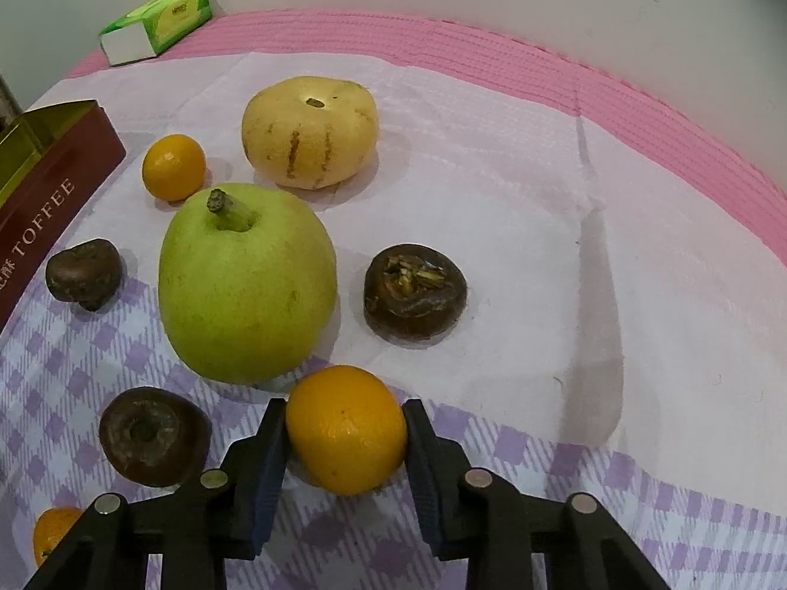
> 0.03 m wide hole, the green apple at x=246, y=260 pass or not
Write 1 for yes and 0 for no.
0
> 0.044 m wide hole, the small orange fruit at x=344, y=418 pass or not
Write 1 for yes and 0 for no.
1
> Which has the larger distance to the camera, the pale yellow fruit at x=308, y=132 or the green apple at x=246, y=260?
the pale yellow fruit
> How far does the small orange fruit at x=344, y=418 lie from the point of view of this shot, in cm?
~9.7 cm
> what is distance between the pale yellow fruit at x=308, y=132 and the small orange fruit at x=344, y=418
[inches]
~4.4 in
